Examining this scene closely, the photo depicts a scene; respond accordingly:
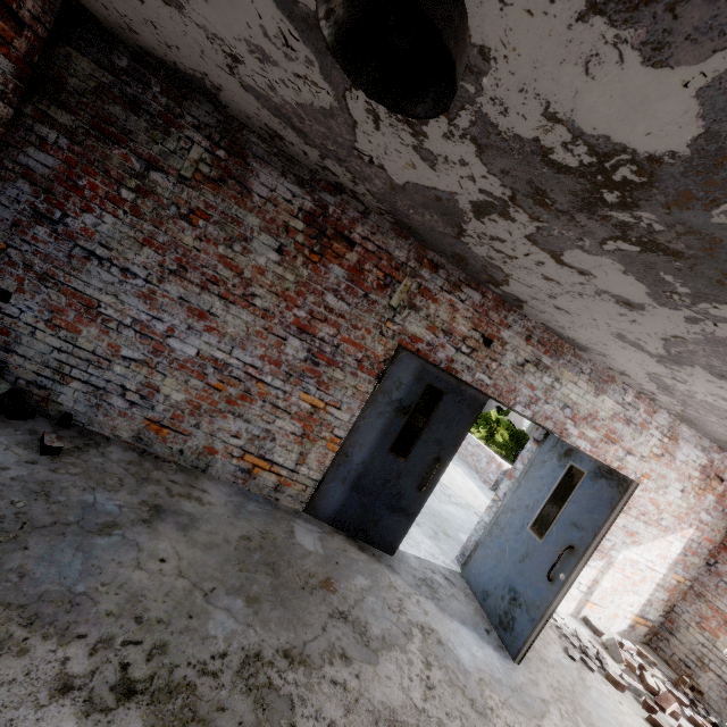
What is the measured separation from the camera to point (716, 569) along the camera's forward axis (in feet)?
18.2

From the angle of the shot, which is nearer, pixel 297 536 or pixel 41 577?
pixel 41 577

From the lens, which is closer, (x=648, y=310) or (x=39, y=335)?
(x=648, y=310)

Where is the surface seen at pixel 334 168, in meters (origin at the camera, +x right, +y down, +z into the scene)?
(-0.25, -1.66, 3.10)

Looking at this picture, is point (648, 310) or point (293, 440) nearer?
point (648, 310)

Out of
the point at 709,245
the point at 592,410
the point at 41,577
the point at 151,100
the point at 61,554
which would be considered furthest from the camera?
the point at 592,410

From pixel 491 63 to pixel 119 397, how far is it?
3.84 m

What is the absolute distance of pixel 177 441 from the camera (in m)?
3.70

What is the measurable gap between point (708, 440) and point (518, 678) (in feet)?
14.0

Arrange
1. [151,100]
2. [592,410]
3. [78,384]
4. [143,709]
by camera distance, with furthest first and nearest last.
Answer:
[592,410] > [78,384] > [151,100] > [143,709]

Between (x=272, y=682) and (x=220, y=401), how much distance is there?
2.33 meters

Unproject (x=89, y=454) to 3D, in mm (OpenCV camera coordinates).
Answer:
(-2406, 802, 3188)

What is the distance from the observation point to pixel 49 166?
9.95 feet

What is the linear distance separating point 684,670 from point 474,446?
682 cm

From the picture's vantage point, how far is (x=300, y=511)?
4.11 meters

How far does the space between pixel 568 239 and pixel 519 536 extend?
3.53 meters

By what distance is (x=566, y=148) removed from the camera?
1.49 m

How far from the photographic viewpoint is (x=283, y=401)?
151 inches

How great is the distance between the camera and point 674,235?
164cm

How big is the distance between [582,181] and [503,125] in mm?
433

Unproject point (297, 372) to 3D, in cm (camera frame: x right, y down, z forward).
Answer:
(-69, 9, 380)

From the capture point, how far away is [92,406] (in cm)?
348

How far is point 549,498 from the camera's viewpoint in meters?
4.16
